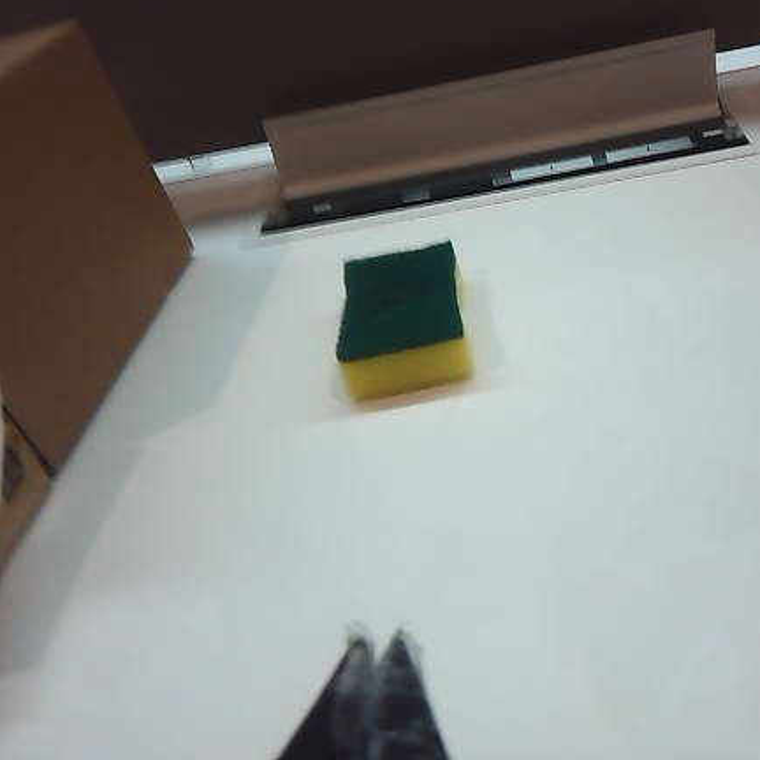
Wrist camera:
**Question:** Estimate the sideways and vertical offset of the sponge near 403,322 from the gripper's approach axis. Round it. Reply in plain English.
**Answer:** The sideways and vertical offset from the gripper's axis to the sponge near 403,322 is 3 centimeters to the left and 14 centimeters down.

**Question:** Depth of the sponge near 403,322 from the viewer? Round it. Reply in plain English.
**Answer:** The sponge near 403,322 has a depth from the camera of 43 centimeters.

